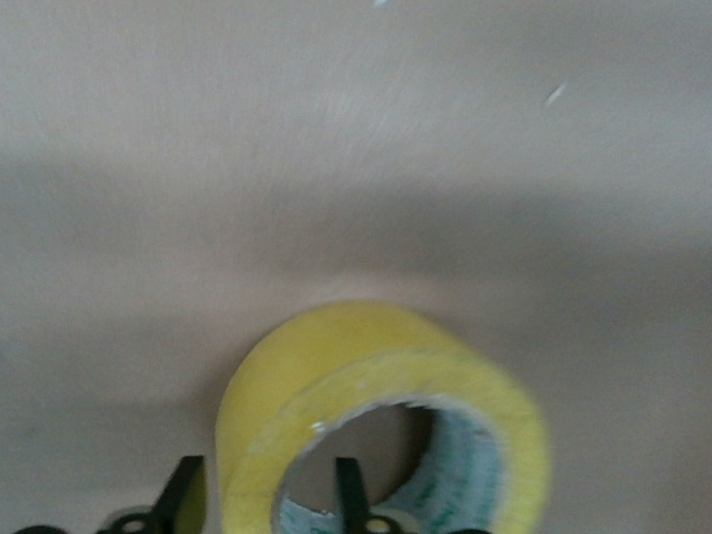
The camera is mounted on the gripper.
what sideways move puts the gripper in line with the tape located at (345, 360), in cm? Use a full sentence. Centering the tool tip on the tape located at (345, 360) calls for a sideways translation of 2.3 cm right.
